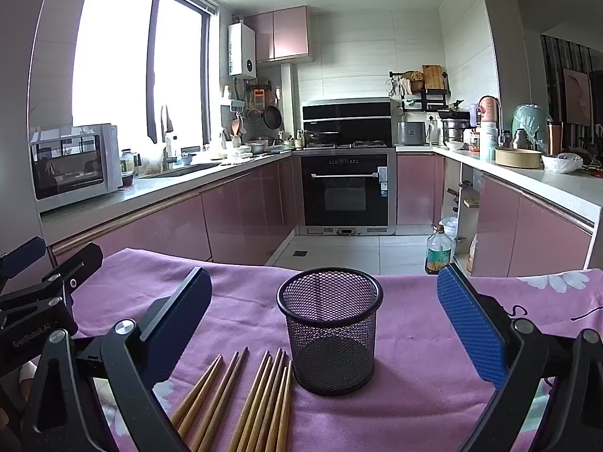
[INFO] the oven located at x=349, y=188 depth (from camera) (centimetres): 238.7
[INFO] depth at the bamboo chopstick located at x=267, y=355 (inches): 10.0
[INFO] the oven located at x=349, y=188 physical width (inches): 31.8
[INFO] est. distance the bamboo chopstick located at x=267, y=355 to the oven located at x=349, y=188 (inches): 85.2
